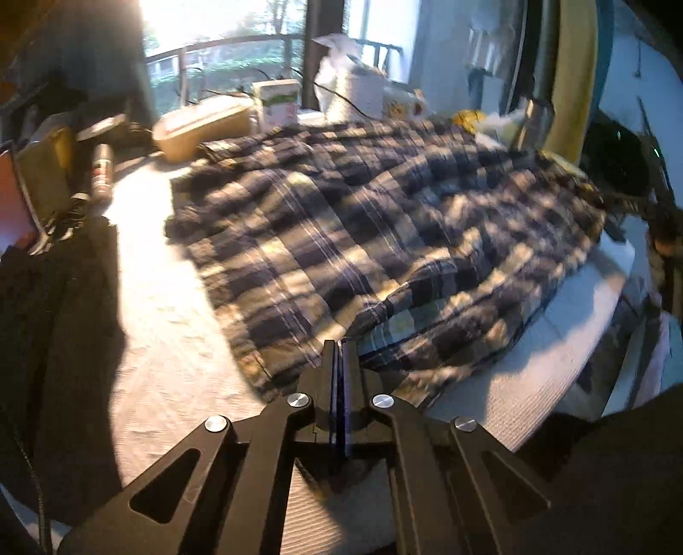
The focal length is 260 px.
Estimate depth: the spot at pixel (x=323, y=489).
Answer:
0.082 meters
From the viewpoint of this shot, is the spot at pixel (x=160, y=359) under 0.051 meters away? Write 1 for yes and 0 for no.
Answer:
0
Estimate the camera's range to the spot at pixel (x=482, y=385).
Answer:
0.116 meters
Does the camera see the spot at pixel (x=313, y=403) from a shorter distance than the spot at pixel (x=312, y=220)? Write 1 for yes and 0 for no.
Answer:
1
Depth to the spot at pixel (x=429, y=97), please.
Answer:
1.765 meters
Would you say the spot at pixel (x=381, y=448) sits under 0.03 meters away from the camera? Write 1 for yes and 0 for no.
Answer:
0
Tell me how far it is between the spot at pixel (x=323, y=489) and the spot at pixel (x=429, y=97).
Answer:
2.502 meters
